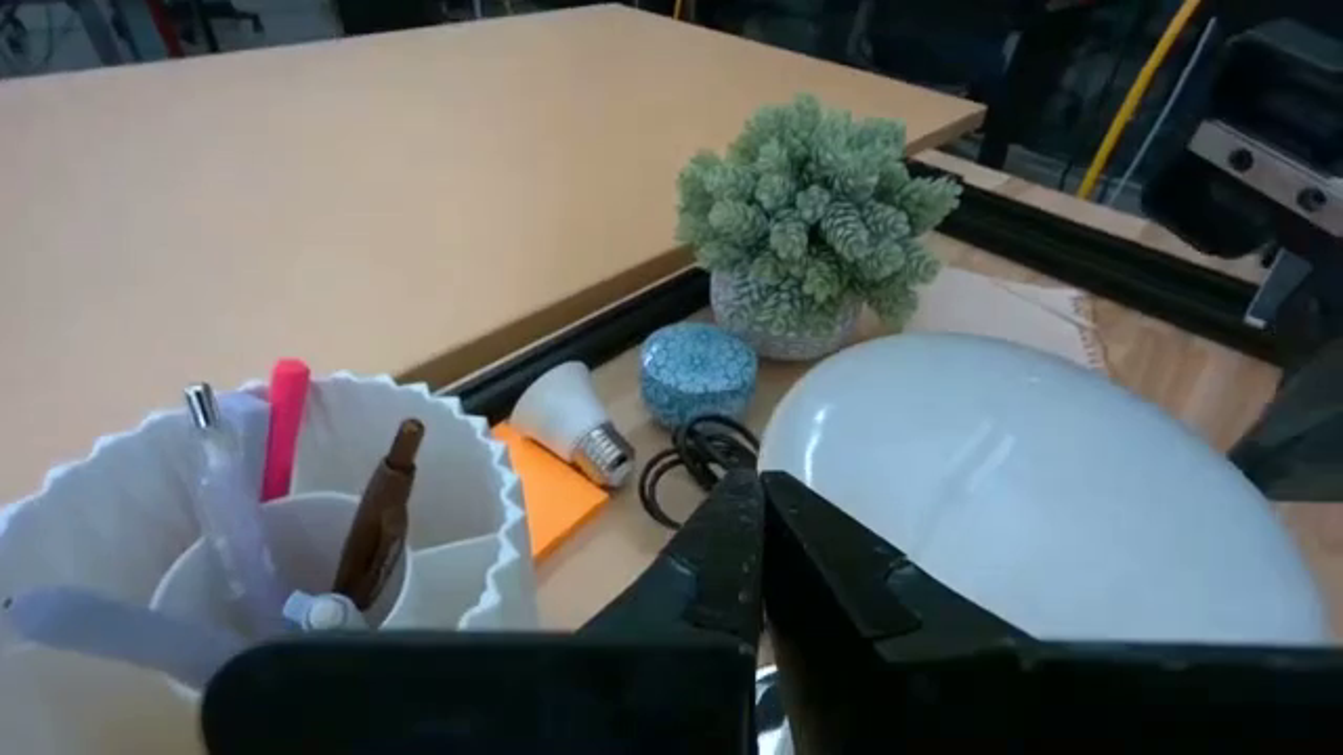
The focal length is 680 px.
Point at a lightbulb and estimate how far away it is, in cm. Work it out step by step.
Pixel: (561, 418)
Edges: (531, 384), (633, 452)
Span in pixels = √((633 − 531)² + (452 − 384)²) = 123 px
Actual span ≈ 5.7 cm
Distance from the camera = focal length × actual span / span in pixels = 680 × 5.7 / 123 = 31.5 cm
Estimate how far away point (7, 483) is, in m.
0.316
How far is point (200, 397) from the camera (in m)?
0.166
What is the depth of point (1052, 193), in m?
0.646
